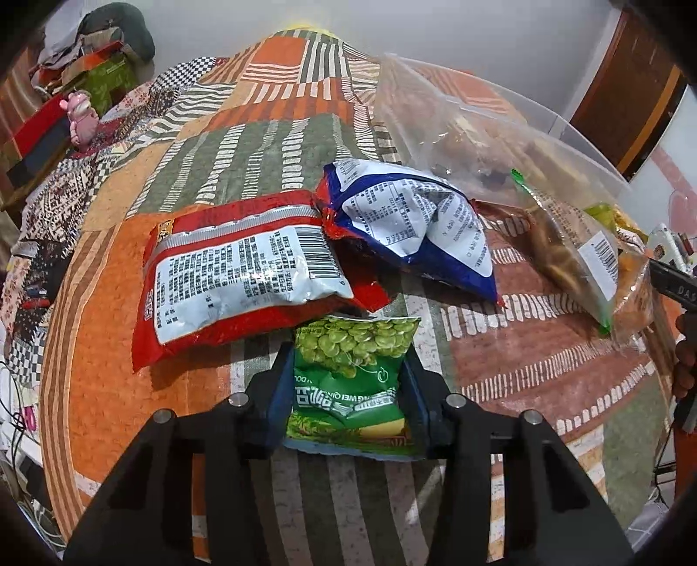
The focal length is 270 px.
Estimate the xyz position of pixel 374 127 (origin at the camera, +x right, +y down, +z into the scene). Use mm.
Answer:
(26, -158, 241)

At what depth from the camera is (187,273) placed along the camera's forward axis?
9.7 centimetres

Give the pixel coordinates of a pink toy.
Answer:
[83, 118]

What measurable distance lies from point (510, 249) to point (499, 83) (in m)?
1.982

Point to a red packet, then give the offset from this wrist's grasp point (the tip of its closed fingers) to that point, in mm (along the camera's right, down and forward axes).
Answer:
[244,270], offset (-41, -39, -31)

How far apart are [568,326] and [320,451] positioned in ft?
0.495

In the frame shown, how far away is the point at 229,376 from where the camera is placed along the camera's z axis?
0.365 feet

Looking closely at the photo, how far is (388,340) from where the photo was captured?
0.329 ft

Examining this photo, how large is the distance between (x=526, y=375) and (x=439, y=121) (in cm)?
14.4

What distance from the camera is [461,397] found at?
0.246ft

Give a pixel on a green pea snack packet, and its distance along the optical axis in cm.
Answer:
[351,379], 9.7 cm

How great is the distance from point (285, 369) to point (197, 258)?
6.0 centimetres

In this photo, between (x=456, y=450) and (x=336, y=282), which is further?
(x=336, y=282)

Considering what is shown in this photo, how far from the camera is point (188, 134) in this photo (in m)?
0.221

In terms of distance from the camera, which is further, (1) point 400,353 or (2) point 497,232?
(2) point 497,232

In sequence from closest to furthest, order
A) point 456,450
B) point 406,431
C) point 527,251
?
point 456,450
point 406,431
point 527,251

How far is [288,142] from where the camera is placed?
0.633ft

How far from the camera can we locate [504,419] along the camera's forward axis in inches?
2.55

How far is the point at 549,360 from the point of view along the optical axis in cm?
11.1

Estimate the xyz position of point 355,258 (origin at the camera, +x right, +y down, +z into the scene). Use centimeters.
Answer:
(0.3, -1.2, 13.3)

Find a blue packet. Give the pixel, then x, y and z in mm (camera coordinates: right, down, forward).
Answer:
(414,222), at (29, -27, 116)
